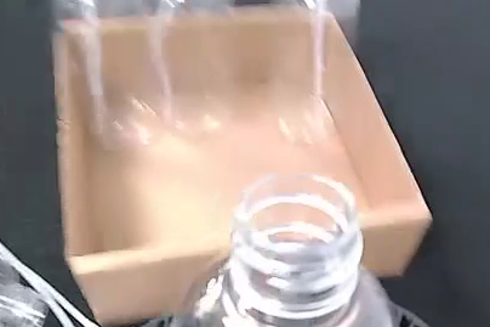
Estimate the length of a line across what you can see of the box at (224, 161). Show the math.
Actual span ≈ 15.0 cm
Edges: (59, 178), (397, 145)
Span in pixels = √((397 - 59)² + (178 - 145)²) = 340 px
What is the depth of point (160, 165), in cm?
29.6
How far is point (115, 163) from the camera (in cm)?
29.4
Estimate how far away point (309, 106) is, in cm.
31.2
